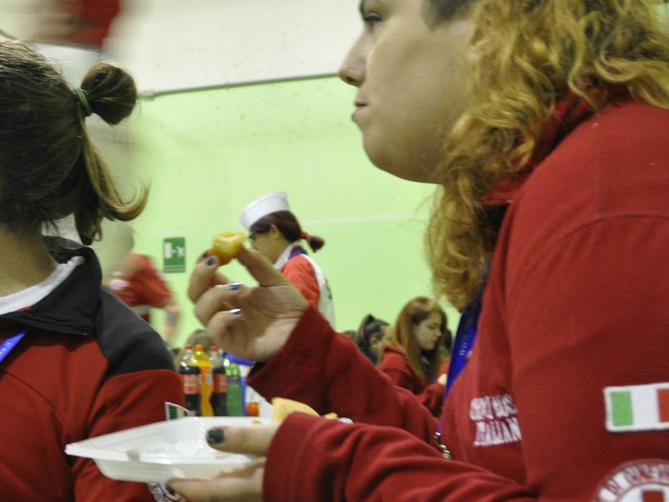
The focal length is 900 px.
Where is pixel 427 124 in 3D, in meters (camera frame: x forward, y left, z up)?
(1.02, -0.10, 0.14)

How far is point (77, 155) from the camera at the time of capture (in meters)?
1.55

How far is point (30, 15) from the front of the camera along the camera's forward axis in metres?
2.86

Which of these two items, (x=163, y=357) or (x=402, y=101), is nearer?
(x=402, y=101)

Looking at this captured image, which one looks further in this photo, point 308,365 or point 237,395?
point 237,395

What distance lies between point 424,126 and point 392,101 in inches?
1.9

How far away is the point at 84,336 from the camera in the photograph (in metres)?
1.32

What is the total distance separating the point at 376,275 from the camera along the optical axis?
22.4 feet

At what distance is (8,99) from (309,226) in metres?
5.47

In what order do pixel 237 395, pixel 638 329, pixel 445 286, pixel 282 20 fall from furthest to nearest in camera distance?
pixel 282 20 > pixel 237 395 > pixel 445 286 > pixel 638 329

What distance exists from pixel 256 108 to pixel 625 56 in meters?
6.25

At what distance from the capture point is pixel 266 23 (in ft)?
23.3

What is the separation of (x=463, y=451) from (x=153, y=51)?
6705 millimetres

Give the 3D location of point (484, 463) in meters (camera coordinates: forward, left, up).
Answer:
(0.90, -0.14, -0.20)

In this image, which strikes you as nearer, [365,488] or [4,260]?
[365,488]

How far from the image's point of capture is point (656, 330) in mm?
671

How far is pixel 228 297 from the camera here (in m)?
1.28

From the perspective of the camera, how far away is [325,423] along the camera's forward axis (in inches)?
32.3

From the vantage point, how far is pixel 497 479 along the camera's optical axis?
30.8 inches

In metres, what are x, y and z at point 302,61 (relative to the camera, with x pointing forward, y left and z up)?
(7.03, 0.26, 1.50)

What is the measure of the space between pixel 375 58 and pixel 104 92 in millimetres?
794

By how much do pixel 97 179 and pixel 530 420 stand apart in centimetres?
105

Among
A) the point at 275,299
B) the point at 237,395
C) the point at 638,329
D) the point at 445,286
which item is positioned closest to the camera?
the point at 638,329
